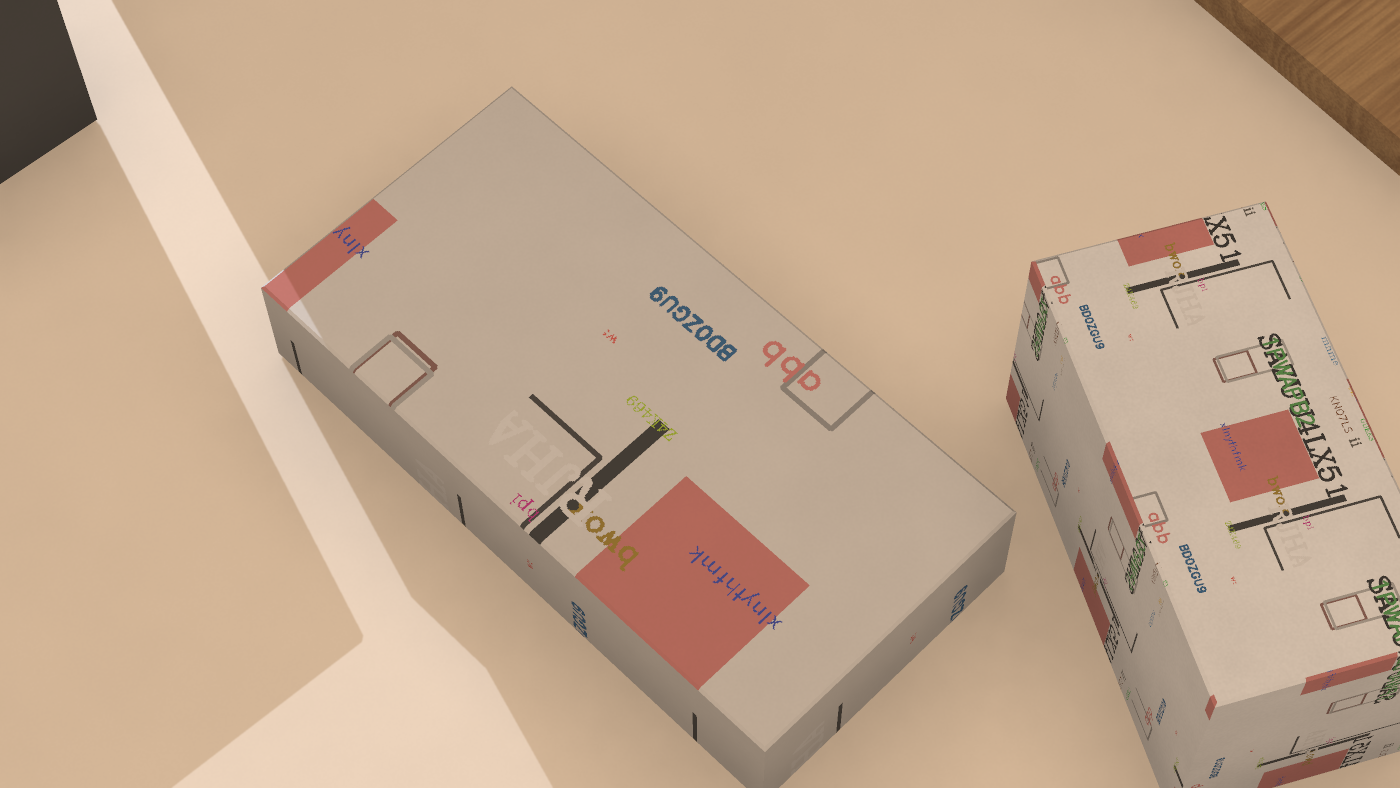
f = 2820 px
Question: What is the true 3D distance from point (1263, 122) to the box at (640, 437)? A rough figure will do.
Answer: about 9in

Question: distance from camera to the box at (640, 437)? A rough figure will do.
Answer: about 28in

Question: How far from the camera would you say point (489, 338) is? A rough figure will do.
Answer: about 29in

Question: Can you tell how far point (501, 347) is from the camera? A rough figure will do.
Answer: about 29in

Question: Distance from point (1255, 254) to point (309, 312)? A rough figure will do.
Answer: about 10in

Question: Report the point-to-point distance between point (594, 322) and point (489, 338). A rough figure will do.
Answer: about 1in

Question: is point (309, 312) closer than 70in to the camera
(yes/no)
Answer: yes

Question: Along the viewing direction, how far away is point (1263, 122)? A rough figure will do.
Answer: about 32in

